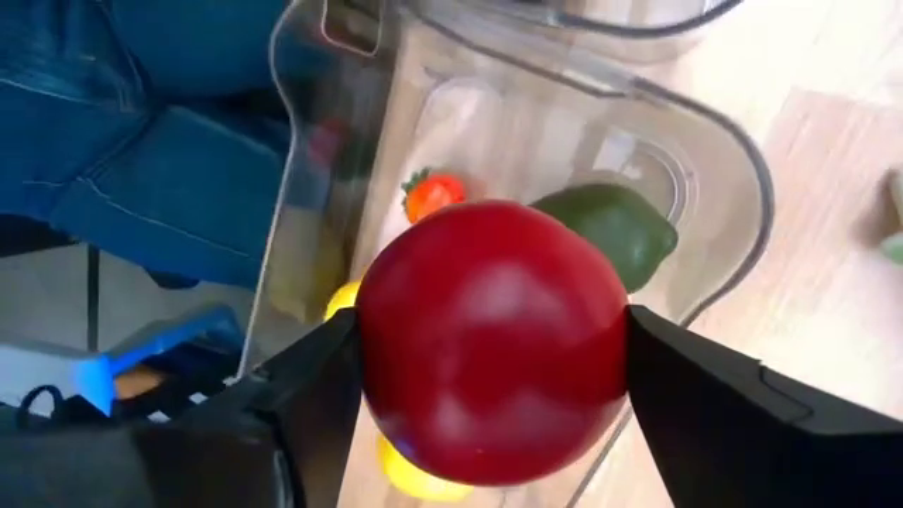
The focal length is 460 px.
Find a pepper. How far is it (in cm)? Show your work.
Location: (603, 210)
Edge pixels: (572, 187), (658, 265)
Span in the image = √((658 - 572)² + (265 - 187)²) = 116 px
Physical span ≈ 4.9 cm
Distance = focal length · physical span / span in the image = 460 · 4.9 / 116 = 19.4 cm
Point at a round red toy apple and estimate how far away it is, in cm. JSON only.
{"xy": [494, 297], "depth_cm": 8.8}
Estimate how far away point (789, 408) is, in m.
0.062
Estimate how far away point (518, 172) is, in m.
0.241
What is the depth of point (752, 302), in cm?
20.8
